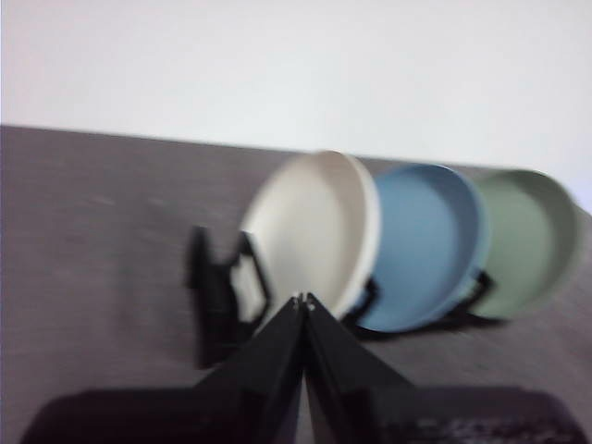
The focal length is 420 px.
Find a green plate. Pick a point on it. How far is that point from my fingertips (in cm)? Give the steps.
Where the fingertips would meet: at (302, 307), depth ≈ 13.3 cm
Green plate: at (535, 222), depth ≈ 53.6 cm
Ahead = object depth − fingertip depth = 53.6 − 13.3 = 40.3 cm
Right of the fingertips ≈ 29.4 cm
Down from the fingertips ≈ -2.7 cm
Total distance = √(ahead² + right² + down²) = √(40.3² + 29.4² + (-2.7)²) = 50.0 cm
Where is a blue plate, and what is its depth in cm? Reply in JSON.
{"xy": [435, 242], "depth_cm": 46.7}
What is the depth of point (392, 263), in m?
0.50
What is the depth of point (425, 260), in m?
0.47
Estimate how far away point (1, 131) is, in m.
0.64
